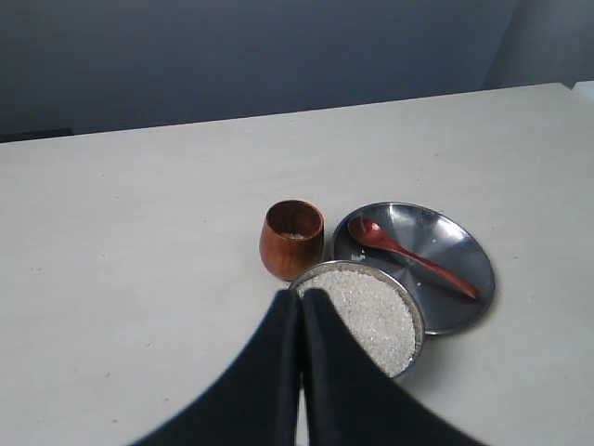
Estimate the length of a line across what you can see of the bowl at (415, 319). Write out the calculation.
Actual size ~ 12.7 cm
Edge pixels: (321, 264), (418, 352)
Size in the image = sqrt((418 - 321)**2 + (352 - 264)**2) = 131 px
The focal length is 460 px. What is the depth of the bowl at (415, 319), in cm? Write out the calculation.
Depth = focal length * actual size / size in the image = 460 * 12.7 / 131 = 44.6 cm
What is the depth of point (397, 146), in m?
0.78
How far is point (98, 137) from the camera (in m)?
0.72
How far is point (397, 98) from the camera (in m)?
1.25
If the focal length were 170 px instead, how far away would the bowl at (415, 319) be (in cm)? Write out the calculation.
Depth = focal length * actual size / size in the image = 170 * 12.7 / 131 = 16.5 cm
